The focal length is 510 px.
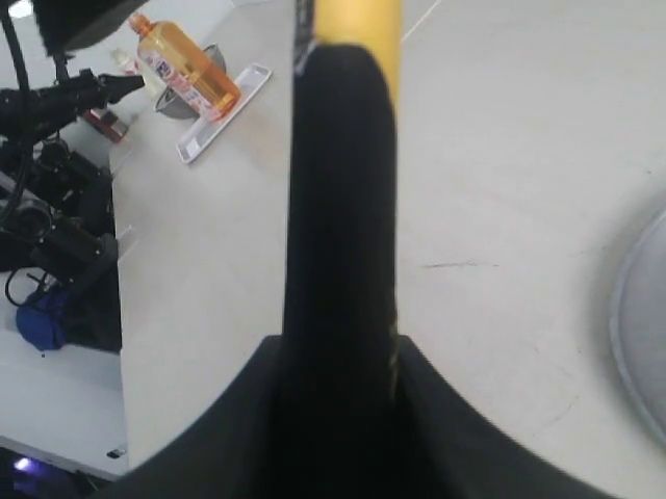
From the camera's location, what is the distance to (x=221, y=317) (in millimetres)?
593

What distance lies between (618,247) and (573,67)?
213 millimetres

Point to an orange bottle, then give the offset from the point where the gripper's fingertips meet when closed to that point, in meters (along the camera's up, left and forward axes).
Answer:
(186, 66), offset (0.388, 0.316, 1.001)

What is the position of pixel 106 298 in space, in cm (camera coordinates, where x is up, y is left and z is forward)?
(-15.2, 48.9, 112.5)

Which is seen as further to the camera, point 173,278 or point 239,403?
point 173,278

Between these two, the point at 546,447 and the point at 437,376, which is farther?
the point at 546,447

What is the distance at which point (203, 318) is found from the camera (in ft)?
2.039

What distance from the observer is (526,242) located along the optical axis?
37.0 cm

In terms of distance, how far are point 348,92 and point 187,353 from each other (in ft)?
1.857

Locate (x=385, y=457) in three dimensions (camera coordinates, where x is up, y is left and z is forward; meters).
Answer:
(-0.038, -0.009, 0.085)

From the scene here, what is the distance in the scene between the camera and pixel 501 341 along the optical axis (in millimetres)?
334

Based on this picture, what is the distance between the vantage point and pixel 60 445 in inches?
47.49

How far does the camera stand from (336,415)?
82 mm

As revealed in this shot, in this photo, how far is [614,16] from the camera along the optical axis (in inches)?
18.46

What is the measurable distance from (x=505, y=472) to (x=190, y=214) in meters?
0.863

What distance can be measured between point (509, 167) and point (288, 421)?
387mm

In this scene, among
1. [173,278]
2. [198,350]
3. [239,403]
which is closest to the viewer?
[239,403]

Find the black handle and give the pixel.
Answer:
(343, 209)

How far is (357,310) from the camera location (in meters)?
0.082
